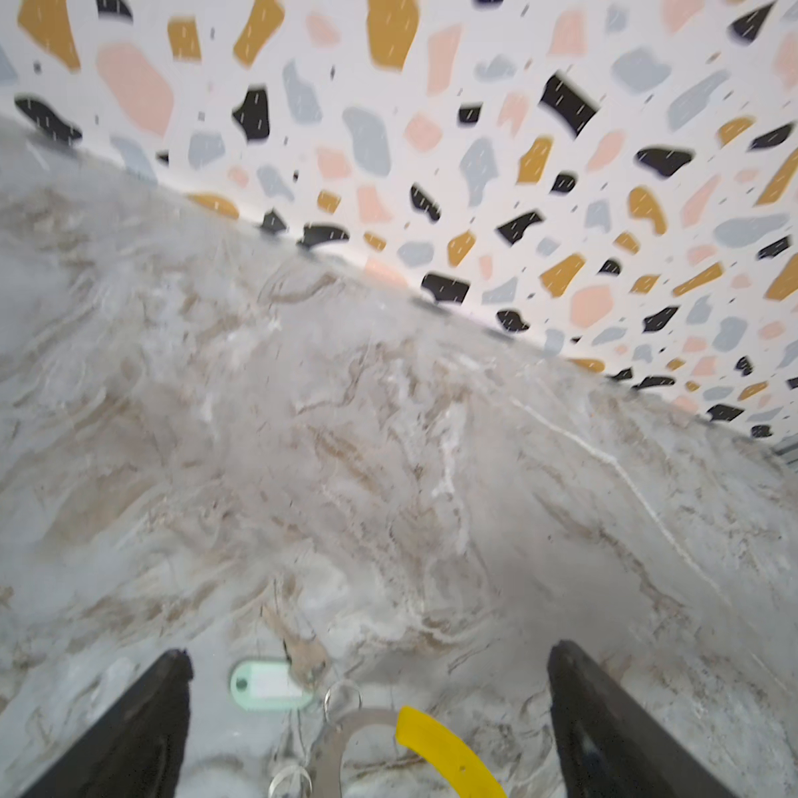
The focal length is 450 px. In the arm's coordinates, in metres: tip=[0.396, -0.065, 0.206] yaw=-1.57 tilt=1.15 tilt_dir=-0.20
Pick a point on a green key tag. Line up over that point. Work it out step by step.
Green key tag: at (262, 685)
Spot straight below the gripper: (209, 740)
Gap right in the image ≈ 0.024 m
Gap up in the image ≈ 0.024 m
Image right, in the arm's axes = (cos(yaw), sin(yaw)) = (cos(-1.57), sin(-1.57)) = (0.001, -1.000)
Image up, in the arm's axes = (-sin(yaw), cos(yaw)) = (1.000, 0.001)
Move = gap right × image right + gap up × image up = 0.024 × (0.001, -1.000) + 0.024 × (1.000, 0.001) = (0.024, -0.024) m
New position = tip + move = (0.396, -0.065) + (0.024, -0.024) = (0.420, -0.089) m
Length of the move = √(0.024² + (-0.024)²) = 0.034 m
Already lined up (within 0.02 m)? 0.034 ≥ 0.02, so no
